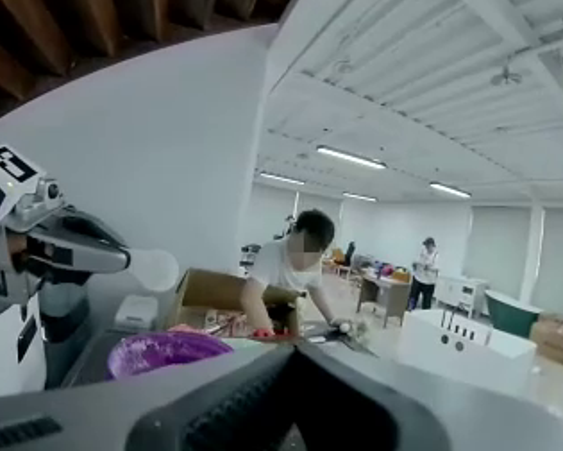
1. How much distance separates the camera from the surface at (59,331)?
Looks like 86 cm.
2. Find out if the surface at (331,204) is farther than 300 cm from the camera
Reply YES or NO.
YES
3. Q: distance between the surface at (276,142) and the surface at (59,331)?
About 414 cm, straight-line.
